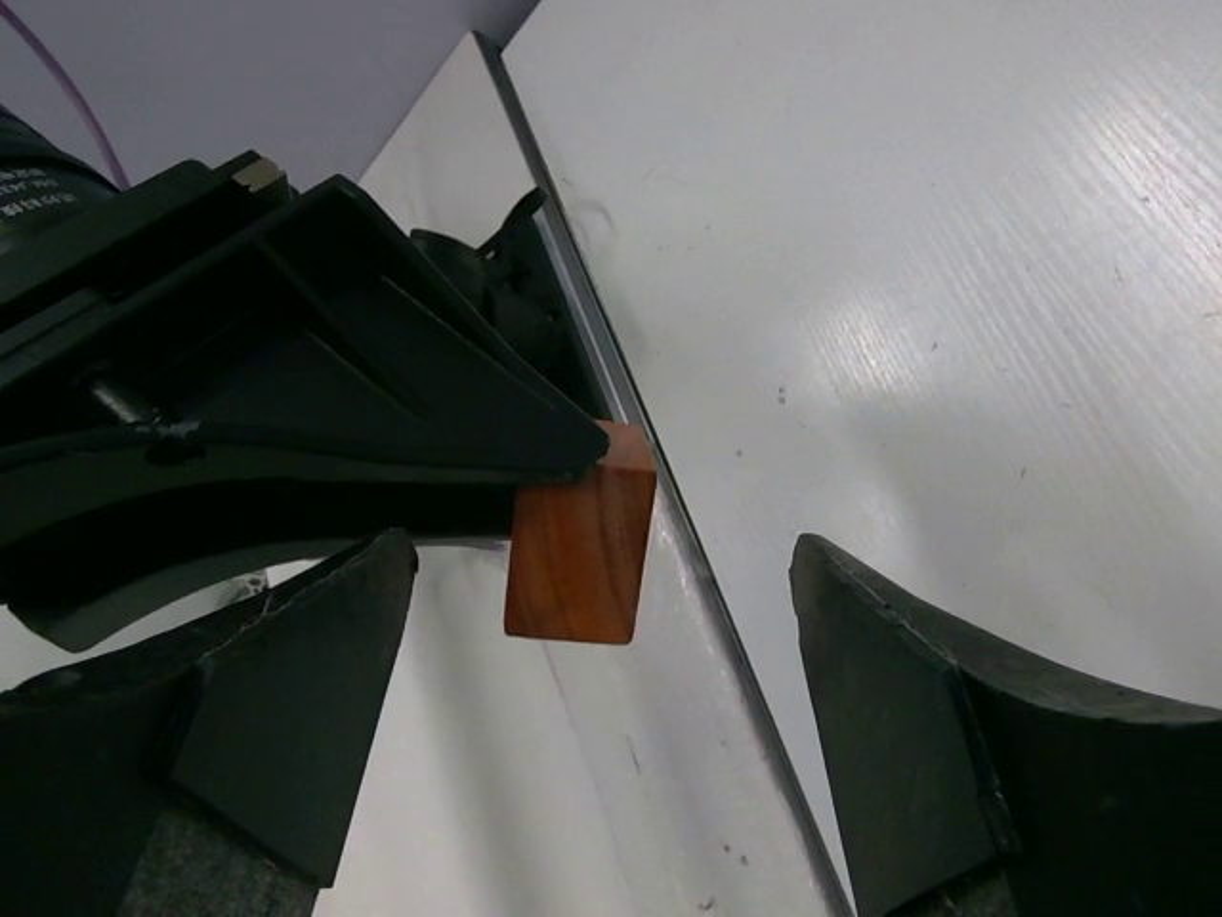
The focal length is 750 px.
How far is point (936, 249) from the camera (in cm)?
35.7
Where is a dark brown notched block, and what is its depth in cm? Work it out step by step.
Pixel: (579, 535)
Opposite edges: (514, 523), (645, 539)
Size in the image = √((645 - 514)² + (539 - 523)²) = 132 px
True size ≈ 2.9 cm
Distance from the camera = focal length · true size / size in the image = 750 · 2.9 / 132 = 16.5 cm
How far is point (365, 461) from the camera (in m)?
0.14
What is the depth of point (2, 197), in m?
0.15
